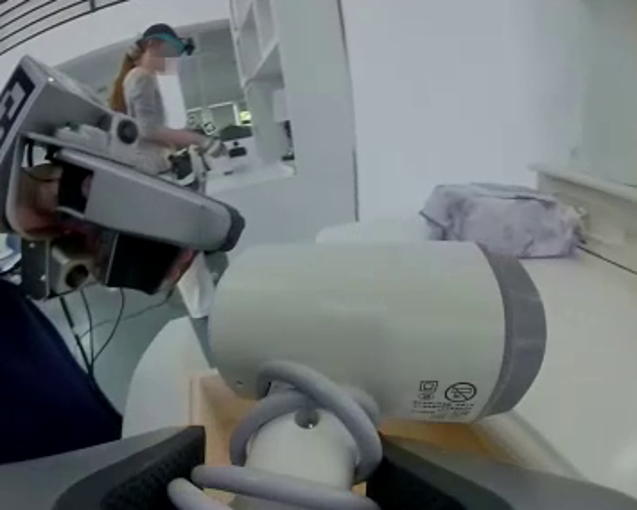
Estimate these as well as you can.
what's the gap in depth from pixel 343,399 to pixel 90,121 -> Roughly 6.7 centimetres.
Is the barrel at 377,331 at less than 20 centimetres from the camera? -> yes
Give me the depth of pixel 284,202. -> That's 106.2 centimetres.
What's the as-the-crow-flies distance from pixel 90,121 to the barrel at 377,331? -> It comes to 20.7 centimetres.
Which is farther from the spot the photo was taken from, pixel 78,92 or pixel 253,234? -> That would be pixel 253,234.
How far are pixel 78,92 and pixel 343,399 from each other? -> Best guess: 21.1 centimetres.
